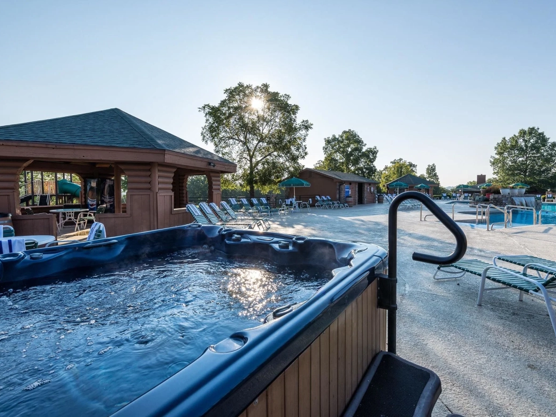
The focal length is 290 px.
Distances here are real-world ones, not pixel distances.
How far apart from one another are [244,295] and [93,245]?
2090mm

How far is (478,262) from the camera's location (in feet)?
10.5

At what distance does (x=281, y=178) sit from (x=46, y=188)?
1297cm

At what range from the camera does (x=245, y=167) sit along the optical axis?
19.7 m

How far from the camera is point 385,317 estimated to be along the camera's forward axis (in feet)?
6.35

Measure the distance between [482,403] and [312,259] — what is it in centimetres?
217

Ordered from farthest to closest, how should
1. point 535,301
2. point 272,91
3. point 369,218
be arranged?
point 272,91 → point 369,218 → point 535,301

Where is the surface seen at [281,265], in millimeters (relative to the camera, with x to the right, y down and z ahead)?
(49, 730, 3641)

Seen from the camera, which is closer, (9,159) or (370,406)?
(370,406)

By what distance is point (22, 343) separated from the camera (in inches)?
77.4

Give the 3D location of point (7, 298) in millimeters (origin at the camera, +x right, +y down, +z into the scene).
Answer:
(-2459, 823, 2720)

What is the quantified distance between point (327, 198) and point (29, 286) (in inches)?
706

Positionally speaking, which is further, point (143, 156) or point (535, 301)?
point (143, 156)

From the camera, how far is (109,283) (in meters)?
3.15

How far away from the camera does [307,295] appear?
2.75 meters

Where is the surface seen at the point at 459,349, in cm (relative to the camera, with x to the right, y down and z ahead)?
(129, 100, 197)

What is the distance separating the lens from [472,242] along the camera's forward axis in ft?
18.1

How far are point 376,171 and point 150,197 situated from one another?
3679cm

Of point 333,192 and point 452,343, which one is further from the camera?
point 333,192

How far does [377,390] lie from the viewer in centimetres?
147

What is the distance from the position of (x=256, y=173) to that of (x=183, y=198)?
767cm

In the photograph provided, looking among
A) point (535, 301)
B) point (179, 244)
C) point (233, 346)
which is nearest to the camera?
point (233, 346)

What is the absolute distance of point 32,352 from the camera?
1.85 metres
